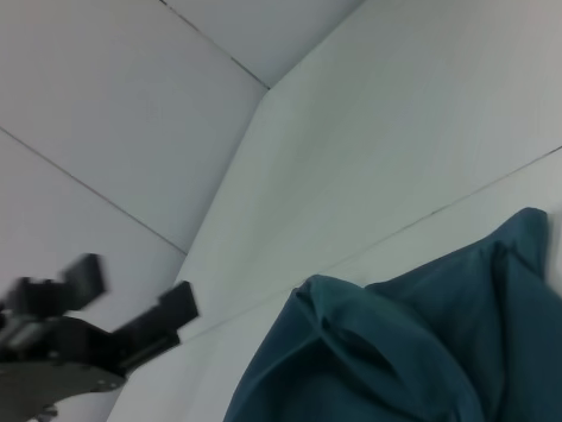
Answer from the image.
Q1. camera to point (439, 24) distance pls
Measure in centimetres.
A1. 81.6

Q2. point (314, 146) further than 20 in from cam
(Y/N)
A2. Y

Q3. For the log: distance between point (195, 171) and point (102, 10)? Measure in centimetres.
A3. 29.9

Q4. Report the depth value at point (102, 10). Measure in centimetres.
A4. 118.3

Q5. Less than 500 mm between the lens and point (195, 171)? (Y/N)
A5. N

